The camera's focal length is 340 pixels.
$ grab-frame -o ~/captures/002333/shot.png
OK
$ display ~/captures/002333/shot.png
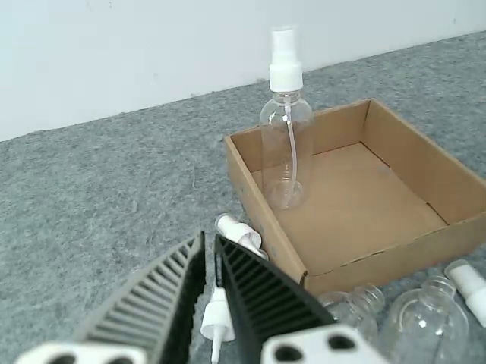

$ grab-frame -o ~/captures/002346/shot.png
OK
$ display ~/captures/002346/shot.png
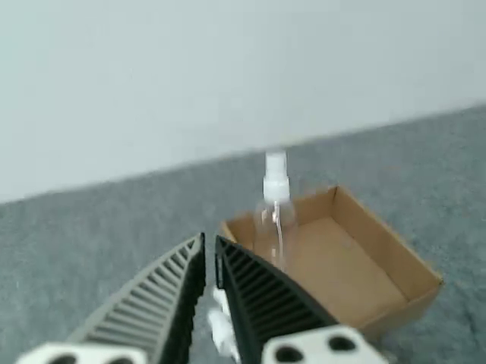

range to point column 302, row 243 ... 46.4cm
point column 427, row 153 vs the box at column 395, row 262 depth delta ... 20.9cm
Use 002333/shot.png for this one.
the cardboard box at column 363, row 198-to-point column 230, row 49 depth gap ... 18.9cm
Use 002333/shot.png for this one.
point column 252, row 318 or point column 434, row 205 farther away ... point column 434, row 205
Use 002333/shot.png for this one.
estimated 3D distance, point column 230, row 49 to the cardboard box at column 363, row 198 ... 33.9cm
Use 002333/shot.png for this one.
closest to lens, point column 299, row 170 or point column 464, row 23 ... point column 299, row 170
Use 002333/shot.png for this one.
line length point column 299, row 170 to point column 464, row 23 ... 53.7cm
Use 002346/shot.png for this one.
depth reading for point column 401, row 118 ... 72.0cm
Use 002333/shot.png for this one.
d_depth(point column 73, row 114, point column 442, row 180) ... 22.3cm
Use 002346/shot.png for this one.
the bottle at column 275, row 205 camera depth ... 33.4cm
